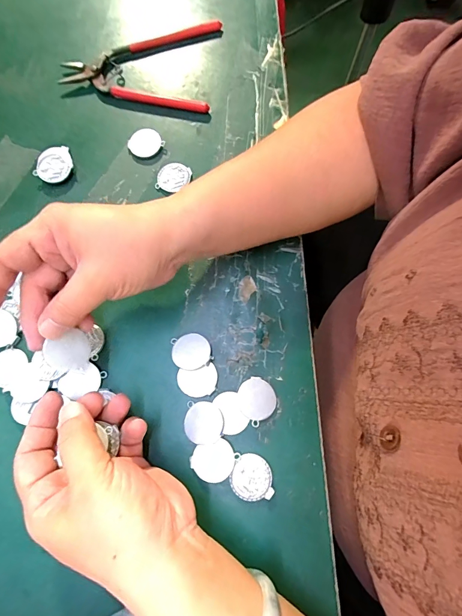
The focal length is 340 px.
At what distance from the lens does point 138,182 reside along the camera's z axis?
315 millimetres

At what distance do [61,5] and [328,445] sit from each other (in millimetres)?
525

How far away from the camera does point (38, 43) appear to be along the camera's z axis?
364 mm

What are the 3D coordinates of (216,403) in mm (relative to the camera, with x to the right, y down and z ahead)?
(-11, 70, 255)

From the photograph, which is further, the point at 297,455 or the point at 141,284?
the point at 297,455

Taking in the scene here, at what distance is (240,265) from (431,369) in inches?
6.26

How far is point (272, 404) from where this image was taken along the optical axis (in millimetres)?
254

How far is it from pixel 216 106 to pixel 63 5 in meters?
0.218

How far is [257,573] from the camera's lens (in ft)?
0.663

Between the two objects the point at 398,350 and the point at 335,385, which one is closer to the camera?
the point at 398,350

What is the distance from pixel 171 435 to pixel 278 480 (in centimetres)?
8.2

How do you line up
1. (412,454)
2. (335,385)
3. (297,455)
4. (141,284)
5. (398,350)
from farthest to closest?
(335,385), (297,455), (141,284), (398,350), (412,454)

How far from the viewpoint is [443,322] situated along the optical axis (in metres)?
0.176

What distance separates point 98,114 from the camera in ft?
1.102

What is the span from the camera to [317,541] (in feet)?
0.758

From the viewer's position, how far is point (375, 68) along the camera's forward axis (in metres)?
0.232

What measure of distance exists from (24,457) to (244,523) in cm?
14.7

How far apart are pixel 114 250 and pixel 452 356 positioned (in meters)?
0.190

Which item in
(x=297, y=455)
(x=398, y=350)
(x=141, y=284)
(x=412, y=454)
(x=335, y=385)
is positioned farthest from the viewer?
(x=335, y=385)

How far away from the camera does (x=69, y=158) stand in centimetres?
31.4

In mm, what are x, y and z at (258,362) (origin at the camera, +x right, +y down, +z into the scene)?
(21, 42, 266)

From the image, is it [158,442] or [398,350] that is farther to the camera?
[158,442]

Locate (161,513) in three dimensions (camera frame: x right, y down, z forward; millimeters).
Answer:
(-37, 107, 180)
